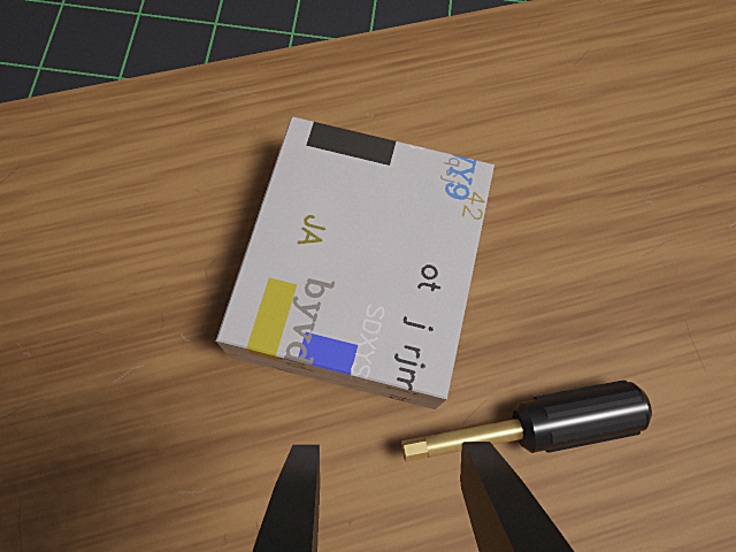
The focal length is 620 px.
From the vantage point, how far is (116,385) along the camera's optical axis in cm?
28.0

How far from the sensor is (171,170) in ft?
1.037

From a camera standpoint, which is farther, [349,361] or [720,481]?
[720,481]

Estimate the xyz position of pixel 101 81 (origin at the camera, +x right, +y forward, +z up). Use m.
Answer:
(-0.144, 0.335, 0.105)

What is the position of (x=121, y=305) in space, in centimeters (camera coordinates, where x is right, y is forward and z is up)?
(-11.6, 29.2, -1.4)

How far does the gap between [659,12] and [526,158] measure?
132 mm

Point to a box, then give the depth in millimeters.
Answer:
(360,263), 266 millimeters

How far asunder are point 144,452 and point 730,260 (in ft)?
0.974

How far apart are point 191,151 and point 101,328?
10.0cm

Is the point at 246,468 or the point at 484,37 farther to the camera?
the point at 484,37

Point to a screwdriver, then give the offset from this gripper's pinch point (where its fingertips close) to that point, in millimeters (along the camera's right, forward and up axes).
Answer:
(552, 422), offset (73, 139, -25)

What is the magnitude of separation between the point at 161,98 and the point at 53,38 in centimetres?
7.5

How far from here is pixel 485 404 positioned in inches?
11.19

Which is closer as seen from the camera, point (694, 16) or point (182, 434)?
point (182, 434)

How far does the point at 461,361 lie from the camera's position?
0.290 meters

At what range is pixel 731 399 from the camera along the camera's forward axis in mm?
290

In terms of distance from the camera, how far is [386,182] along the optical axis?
0.917ft

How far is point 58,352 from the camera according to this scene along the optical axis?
28.4 cm

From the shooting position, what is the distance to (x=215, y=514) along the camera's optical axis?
26.4cm
